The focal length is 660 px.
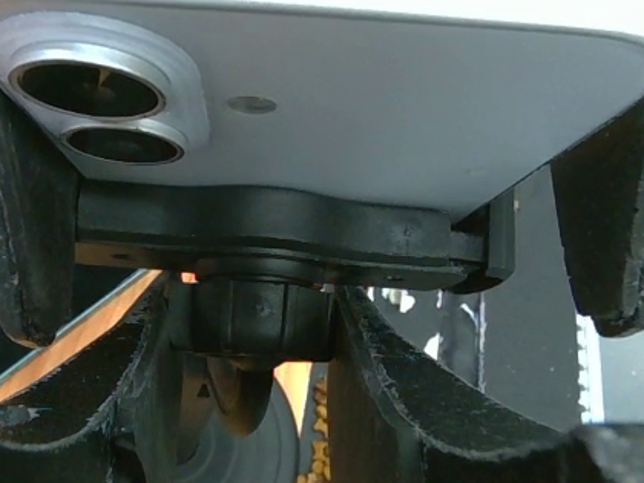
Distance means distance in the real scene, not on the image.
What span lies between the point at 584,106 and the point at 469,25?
0.85 inches

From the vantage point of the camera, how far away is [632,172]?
8.7 cm

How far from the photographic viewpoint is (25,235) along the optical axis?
0.084 meters

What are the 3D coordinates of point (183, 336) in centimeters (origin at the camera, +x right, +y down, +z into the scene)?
(-2.6, 1.8, 12.2)

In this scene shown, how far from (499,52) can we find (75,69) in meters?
0.041

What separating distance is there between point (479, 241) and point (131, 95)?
6.8 cm

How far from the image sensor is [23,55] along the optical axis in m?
0.062

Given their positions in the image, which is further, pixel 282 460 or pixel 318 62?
pixel 282 460

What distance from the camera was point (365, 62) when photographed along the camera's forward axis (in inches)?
2.54

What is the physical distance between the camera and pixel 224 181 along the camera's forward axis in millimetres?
102

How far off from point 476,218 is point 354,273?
0.90 inches

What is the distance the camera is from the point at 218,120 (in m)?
0.079

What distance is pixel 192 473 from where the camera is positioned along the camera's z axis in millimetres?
290

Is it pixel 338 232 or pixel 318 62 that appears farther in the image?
pixel 338 232

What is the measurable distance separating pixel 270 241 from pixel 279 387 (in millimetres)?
222

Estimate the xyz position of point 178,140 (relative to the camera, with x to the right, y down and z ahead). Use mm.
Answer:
(-18, -13, 81)

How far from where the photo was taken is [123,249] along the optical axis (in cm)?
10.8

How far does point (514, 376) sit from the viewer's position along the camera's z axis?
35.1cm

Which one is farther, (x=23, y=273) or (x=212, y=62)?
(x=23, y=273)

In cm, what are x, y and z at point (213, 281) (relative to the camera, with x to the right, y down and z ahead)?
(-1.9, 0.7, 11.7)

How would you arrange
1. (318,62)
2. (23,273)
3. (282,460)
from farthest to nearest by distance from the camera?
(282,460) → (23,273) → (318,62)

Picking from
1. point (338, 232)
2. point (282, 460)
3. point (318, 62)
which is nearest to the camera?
point (318, 62)

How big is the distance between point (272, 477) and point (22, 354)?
12.6 cm
